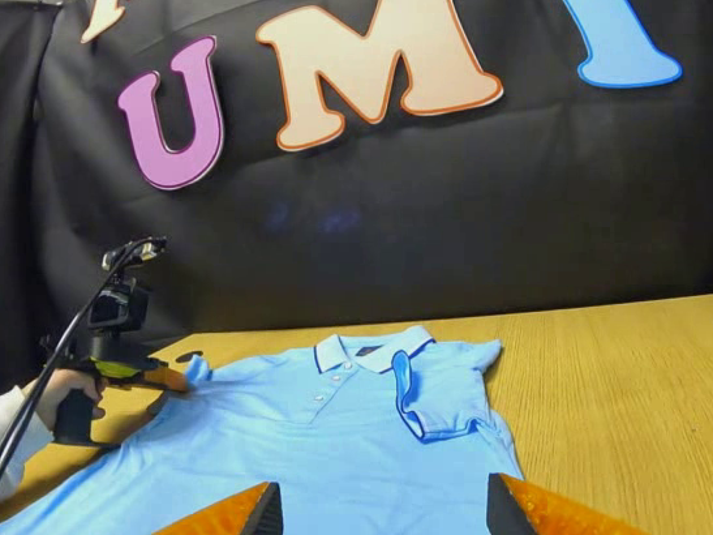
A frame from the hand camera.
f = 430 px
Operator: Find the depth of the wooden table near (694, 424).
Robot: Somewhere near 22.1 centimeters.
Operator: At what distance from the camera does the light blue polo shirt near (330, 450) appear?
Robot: It's roughly 32.1 centimeters from the lens.
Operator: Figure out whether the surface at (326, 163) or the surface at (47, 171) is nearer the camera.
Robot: That would be the surface at (326, 163).
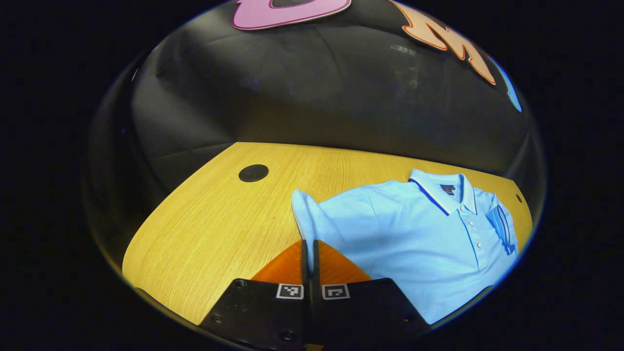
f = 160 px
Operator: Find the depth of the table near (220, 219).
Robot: Somewhere near 16.3 centimeters.
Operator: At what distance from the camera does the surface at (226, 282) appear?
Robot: It's roughly 9.6 centimeters from the lens.
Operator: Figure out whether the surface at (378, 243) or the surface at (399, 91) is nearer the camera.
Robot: That would be the surface at (378, 243).
